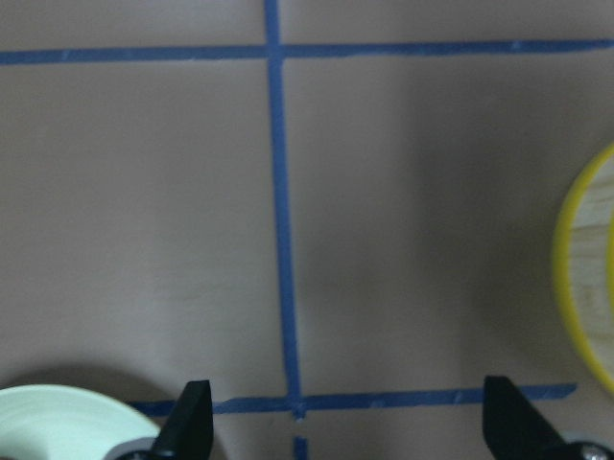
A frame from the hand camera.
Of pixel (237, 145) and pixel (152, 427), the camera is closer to pixel (152, 427).
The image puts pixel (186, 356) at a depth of two hundred ninety-one millimetres.
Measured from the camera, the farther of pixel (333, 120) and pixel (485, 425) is pixel (333, 120).
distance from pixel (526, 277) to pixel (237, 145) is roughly two hundred thirteen millimetres
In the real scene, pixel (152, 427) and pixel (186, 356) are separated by forty-seven millimetres, point to point.
